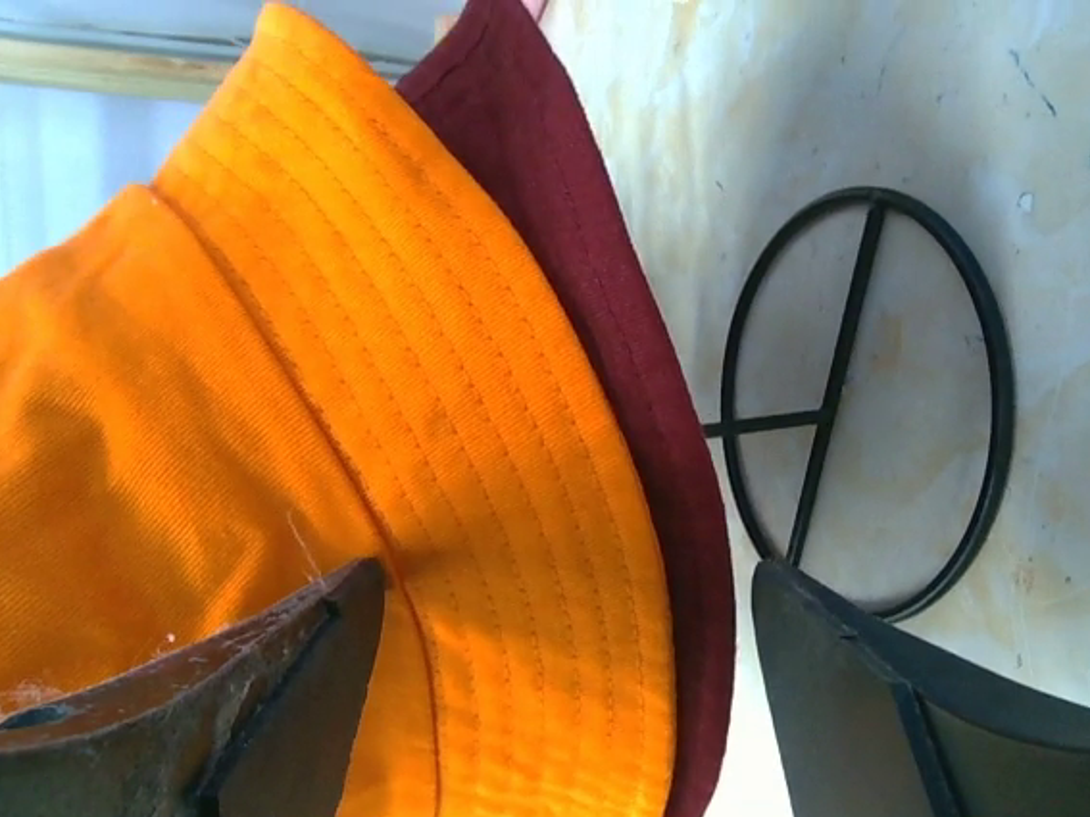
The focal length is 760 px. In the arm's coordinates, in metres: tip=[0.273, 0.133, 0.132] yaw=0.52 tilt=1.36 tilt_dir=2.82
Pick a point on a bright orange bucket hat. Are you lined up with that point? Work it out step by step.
Bright orange bucket hat: at (300, 360)
Where the gripper would land if lowered straight down: (1028, 544)
Error right in the image ≈ -0.003 m
Error up in the image ≈ 0.040 m
Image right, in the arm's axes = (cos(yaw), sin(yaw)) = (cos(0.52), sin(0.52)) = (0.868, 0.497)
Image up, in the arm's axes = (-sin(yaw), cos(yaw)) = (-0.497, 0.868)
Move = error right * image right + error up * image up = -0.003 * (0.868, 0.497) + 0.040 * (-0.497, 0.868) = (-0.022, 0.033) m
Goal = tip + move = (0.273, 0.133) + (-0.022, 0.033) = (0.251, 0.166) m
Length of the move = sqrt((-0.022)^2 + 0.033^2) = 0.040 m
Lined up (within 0.02 m)? 0.040 >= 0.02, so no
